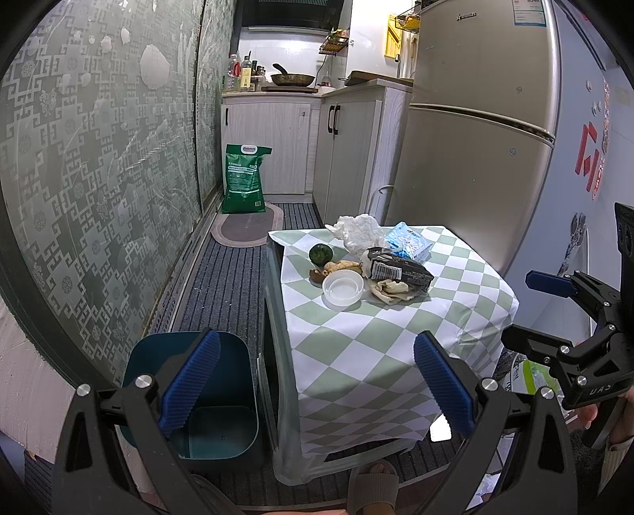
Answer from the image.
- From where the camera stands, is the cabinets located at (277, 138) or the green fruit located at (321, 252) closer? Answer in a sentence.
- In the comparison between the cabinets located at (277, 138) and the green fruit located at (321, 252), the closer to the camera is the green fruit.
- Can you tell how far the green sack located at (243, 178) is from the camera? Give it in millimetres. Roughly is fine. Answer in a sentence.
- The distance from the camera to the green sack located at (243, 178) is 1315 mm.
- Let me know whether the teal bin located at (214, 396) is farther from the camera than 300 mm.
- Yes
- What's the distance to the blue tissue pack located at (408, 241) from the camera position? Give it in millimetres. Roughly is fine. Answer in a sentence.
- Looking through the camera, the blue tissue pack located at (408, 241) is about 312 mm away.
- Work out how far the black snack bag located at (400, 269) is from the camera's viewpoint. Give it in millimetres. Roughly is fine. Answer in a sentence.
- From where the picture was taken, the black snack bag located at (400, 269) is about 232 mm away.
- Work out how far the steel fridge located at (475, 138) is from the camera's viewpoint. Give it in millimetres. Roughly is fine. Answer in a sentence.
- The camera's distance to the steel fridge located at (475, 138) comes out to 299 mm.
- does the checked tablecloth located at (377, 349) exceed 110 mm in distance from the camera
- Yes
